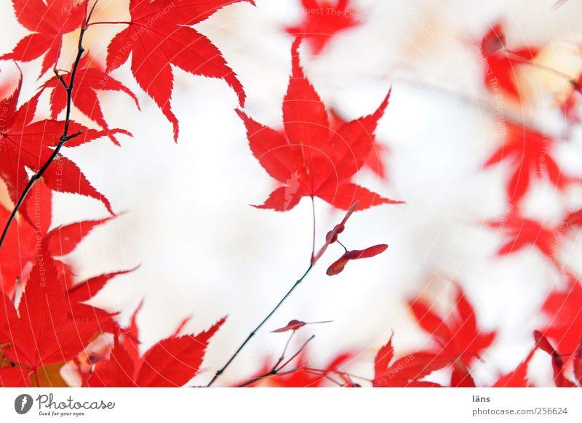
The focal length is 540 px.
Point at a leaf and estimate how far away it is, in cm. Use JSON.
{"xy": [313, 150], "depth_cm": 17.7}
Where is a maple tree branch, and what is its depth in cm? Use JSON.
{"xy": [259, 326], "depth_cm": 18.7}
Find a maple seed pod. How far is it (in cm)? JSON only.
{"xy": [354, 256], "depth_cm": 18.5}
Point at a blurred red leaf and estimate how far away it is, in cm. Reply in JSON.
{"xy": [455, 329], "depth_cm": 18.9}
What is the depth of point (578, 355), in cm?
18.7
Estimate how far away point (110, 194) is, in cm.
18.9
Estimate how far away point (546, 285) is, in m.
0.19
